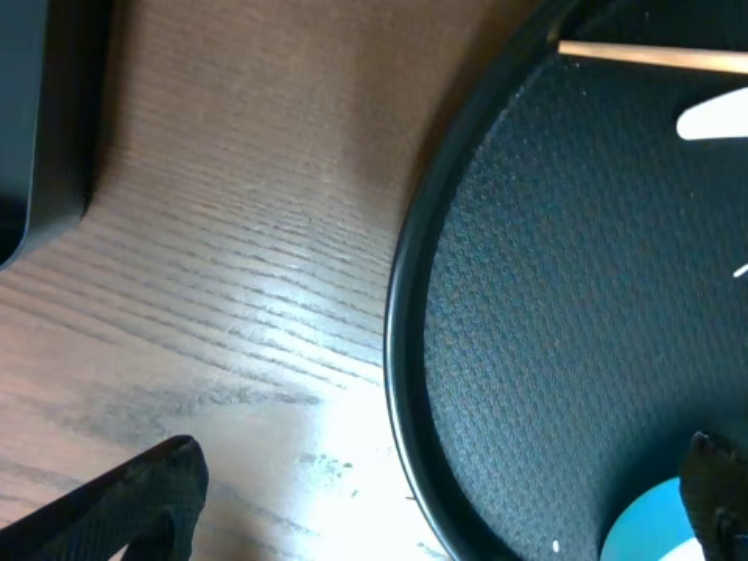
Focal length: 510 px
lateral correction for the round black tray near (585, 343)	right
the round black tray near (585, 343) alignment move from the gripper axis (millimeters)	right by 63 / down by 51
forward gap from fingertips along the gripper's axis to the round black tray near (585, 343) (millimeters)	119
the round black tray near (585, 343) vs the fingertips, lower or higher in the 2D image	higher
